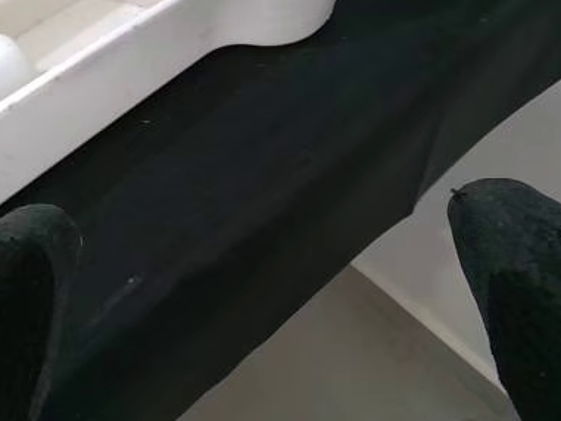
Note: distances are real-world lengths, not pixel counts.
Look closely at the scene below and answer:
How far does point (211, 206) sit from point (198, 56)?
62 millimetres

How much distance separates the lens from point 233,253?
20.3 centimetres

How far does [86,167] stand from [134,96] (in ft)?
0.100

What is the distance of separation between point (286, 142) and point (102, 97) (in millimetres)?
68

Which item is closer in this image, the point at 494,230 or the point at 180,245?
the point at 494,230

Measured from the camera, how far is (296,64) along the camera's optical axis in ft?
0.781

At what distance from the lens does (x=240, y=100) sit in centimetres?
22.5

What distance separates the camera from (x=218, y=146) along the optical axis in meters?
0.214

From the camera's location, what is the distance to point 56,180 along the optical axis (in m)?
0.194

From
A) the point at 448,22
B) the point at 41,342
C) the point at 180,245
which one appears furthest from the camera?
the point at 448,22

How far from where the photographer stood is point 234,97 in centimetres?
22.5

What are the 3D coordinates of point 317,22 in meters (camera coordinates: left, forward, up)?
(-0.014, 0.239, 0.076)

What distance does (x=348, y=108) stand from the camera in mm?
232

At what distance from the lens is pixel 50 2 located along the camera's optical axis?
0.745 ft

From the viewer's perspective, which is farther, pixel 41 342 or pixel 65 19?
pixel 65 19

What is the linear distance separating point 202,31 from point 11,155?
0.278ft

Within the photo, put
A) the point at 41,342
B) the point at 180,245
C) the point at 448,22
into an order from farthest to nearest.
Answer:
1. the point at 448,22
2. the point at 180,245
3. the point at 41,342

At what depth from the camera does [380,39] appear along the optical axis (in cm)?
25.1

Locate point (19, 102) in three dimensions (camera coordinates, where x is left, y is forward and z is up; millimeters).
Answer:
(74, 160, 30)

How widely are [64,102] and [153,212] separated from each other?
0.046 m

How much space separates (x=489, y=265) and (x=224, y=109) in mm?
149

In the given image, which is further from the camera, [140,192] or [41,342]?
[140,192]

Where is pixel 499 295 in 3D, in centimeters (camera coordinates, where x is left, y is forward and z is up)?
(-3.0, 8.7, -1.1)
